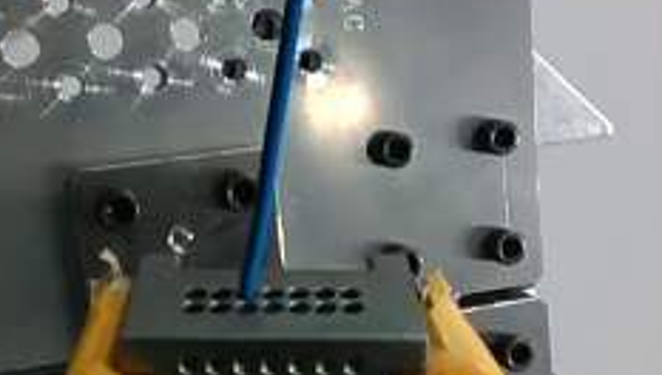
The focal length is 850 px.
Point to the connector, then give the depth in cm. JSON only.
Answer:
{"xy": [274, 319], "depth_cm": 11.6}

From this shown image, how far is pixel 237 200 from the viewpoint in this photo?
212 millimetres

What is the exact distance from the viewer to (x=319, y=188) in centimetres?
22.4

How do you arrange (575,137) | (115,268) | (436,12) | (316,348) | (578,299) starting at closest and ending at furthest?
1. (316,348)
2. (115,268)
3. (436,12)
4. (575,137)
5. (578,299)

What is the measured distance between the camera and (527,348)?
24.4cm

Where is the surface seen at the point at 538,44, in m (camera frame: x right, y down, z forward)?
(0.060, -0.042, 0.257)

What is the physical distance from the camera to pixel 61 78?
0.20m

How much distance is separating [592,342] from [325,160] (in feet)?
0.42

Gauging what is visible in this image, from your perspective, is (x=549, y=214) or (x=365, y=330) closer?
(x=365, y=330)

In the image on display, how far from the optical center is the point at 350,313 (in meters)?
0.12

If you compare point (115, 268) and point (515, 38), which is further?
point (515, 38)

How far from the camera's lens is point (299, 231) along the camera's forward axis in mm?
223

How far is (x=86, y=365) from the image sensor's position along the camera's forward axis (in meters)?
0.11

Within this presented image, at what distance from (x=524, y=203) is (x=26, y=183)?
13.2 centimetres

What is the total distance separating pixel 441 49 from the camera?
9.01 inches

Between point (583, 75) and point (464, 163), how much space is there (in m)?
0.06

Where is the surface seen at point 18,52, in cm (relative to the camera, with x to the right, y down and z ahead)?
(-7.4, -3.2, 19.7)

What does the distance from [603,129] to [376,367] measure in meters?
0.17
